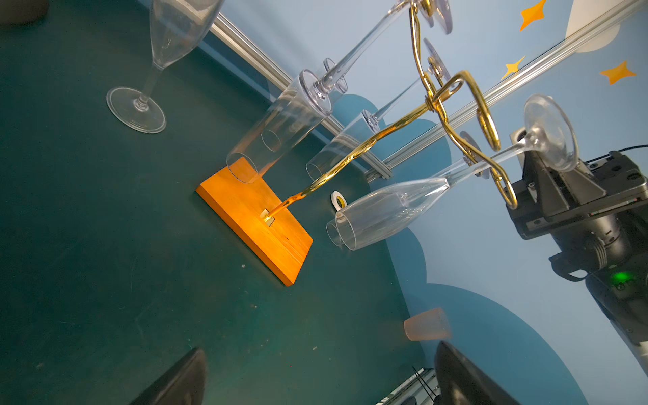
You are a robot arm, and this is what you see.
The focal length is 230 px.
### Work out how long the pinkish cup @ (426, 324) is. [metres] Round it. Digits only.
0.13

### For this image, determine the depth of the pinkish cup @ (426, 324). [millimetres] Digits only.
664

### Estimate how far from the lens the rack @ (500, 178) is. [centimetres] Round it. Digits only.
21

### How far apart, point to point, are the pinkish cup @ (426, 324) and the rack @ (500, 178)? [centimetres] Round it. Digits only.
57

